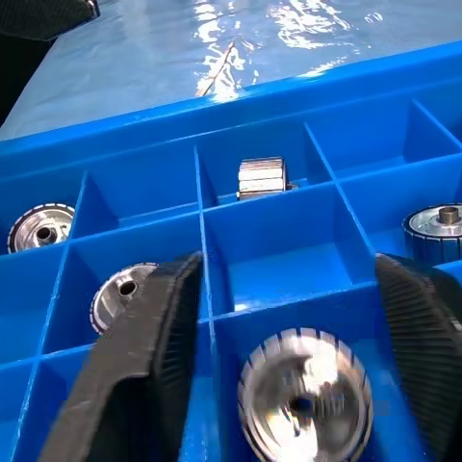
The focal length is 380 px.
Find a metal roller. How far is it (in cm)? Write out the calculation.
Pixel: (305, 404)
Edges: (239, 395), (371, 395)
Size in pixels = 371 − 239 = 132 px
True size ≈ 3.6 cm
Distance = focal length × true size ÷ size in pixels = 380 × 3.6 ÷ 132 = 10.4 cm
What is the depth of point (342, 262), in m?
0.159
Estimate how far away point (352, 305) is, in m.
0.118
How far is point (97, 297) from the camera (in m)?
0.138
